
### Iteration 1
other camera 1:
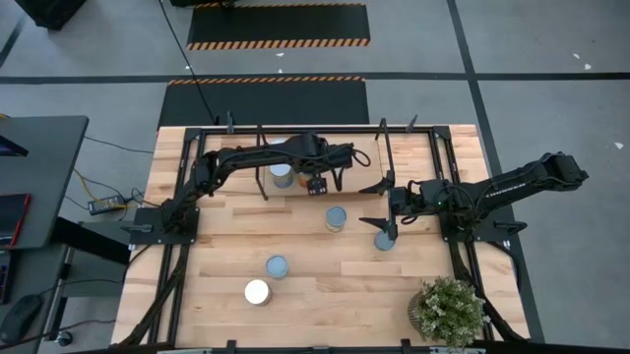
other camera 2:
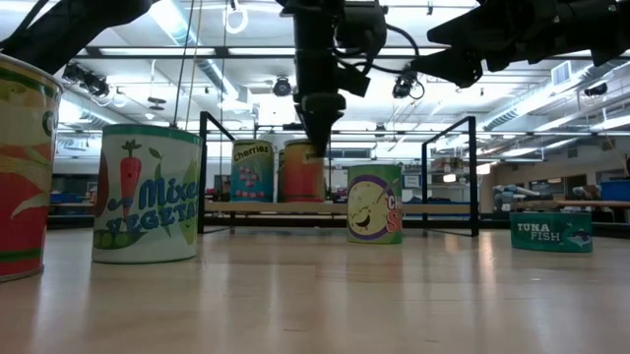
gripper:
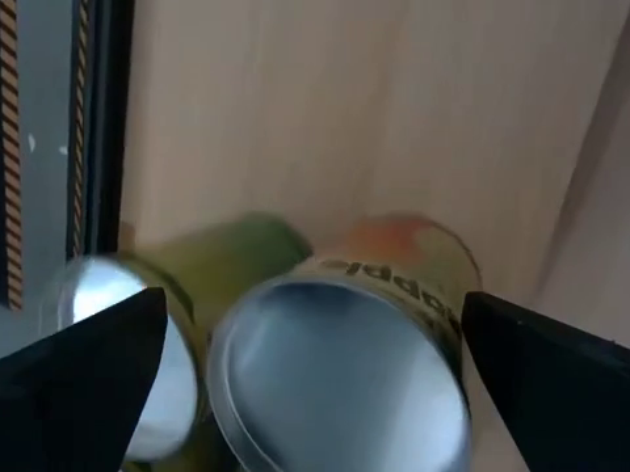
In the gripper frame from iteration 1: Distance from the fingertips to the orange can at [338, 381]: 0.017 m.
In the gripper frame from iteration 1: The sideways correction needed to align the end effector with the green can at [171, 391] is 0.043 m to the left.

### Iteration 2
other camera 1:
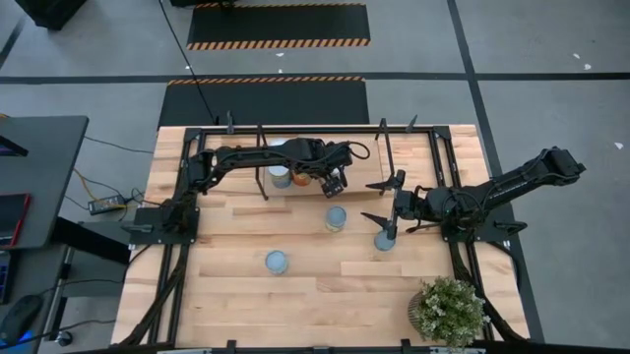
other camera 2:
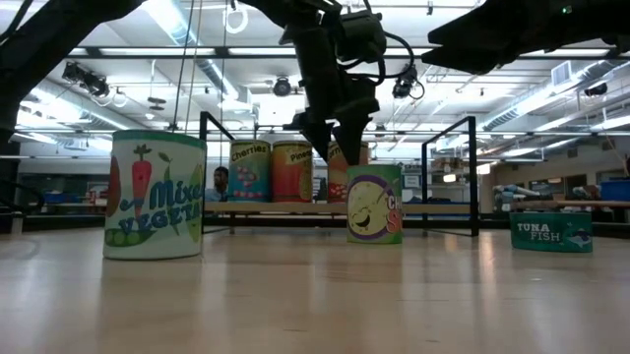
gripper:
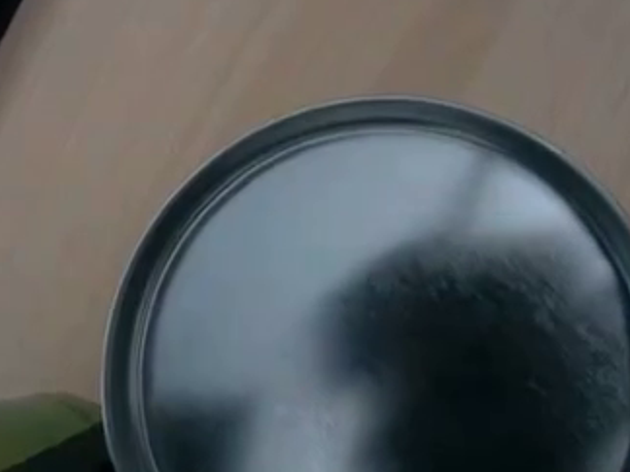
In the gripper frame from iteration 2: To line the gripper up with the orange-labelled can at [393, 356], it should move 0.004 m to the left and 0.025 m up.
